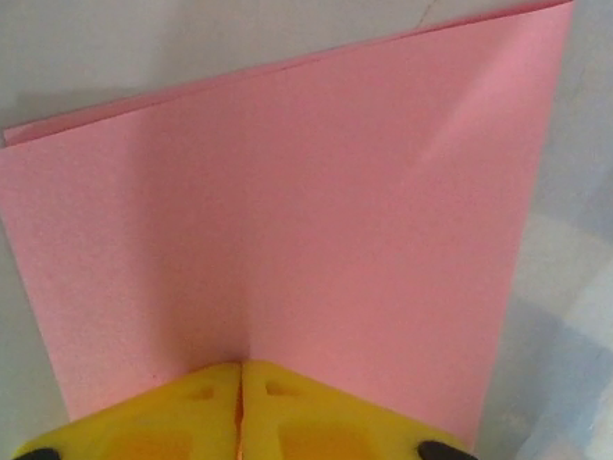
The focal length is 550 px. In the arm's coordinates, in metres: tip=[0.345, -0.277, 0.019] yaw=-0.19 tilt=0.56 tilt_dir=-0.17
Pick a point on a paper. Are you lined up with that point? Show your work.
Paper: at (284, 228)
Going straight down, the gripper lands at: (237, 388)
Gap right in the image ≈ 0.008 m
Gap up in the image ≈ 0.029 m
Image right, in the arm's axes = (cos(yaw), sin(yaw)) = (cos(-0.19), sin(-0.19)) = (0.982, -0.189)
Image up, in the arm's axes = (-sin(yaw), cos(yaw)) = (0.189, 0.982)
Move = gap right × image right + gap up × image up = 0.008 × (0.982, -0.189) + 0.029 × (0.189, 0.982) = (0.013, 0.027) m
New position = tip + move = (0.345, -0.277) + (0.013, 0.027) = (0.358, -0.250) m
Length of the move = √(0.013² + 0.027²) = 0.030 m
Lined up (within 0.02 m)? 0.030 ≥ 0.02, so no
